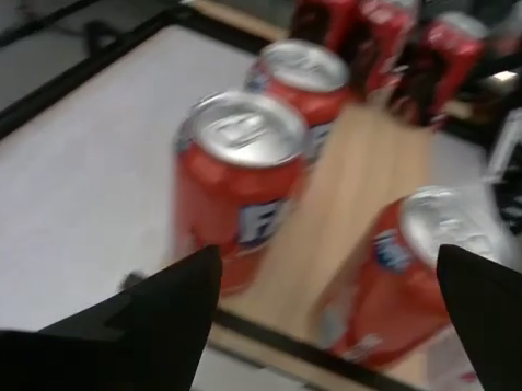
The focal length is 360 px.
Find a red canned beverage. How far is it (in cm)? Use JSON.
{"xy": [384, 309], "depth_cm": 16.9}
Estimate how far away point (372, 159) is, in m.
0.382
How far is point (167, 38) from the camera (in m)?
0.694
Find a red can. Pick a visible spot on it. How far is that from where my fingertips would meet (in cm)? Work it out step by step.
Where the fingertips would meet: pixel (327, 260), depth ≈ 11.0 cm
Red can: pixel (386, 20), depth ≈ 36.2 cm
Forward = object depth − fingertip depth = 36.2 − 11.0 = 25.2 cm
Right of the fingertips ≈ 8.5 cm
Down from the fingertips ≈ -20.2 cm
Distance = √(forward² + right² + down²) = √(25.2² + 8.5² + (-20.2)²) = 33.4 cm
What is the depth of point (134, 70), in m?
0.601
